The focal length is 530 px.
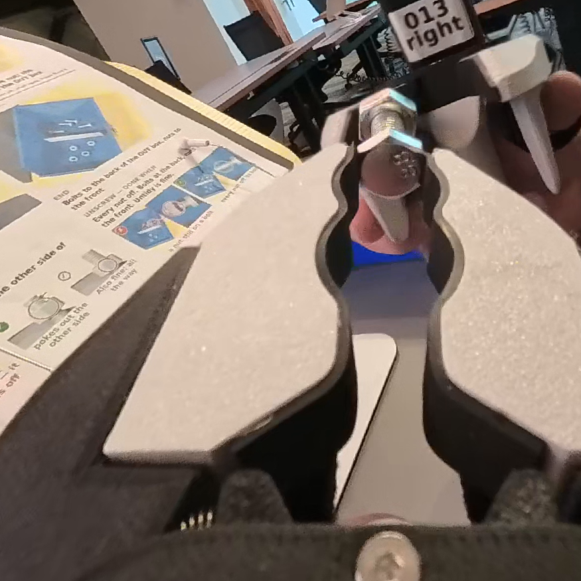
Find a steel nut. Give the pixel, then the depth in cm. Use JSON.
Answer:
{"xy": [388, 105], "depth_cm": 14.5}

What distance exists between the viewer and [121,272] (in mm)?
362

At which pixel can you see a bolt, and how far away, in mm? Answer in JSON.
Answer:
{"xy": [396, 168], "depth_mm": 131}

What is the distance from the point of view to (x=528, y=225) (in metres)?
0.091

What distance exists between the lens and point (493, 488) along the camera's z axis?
0.073 meters

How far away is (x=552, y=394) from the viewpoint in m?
0.067

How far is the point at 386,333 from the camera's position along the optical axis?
1.651 ft

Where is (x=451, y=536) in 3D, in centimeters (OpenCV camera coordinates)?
(1.6, 2.3, 5.4)

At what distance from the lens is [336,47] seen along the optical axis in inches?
130.39

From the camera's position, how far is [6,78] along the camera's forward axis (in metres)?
0.451

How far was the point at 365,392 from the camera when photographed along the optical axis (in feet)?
1.489
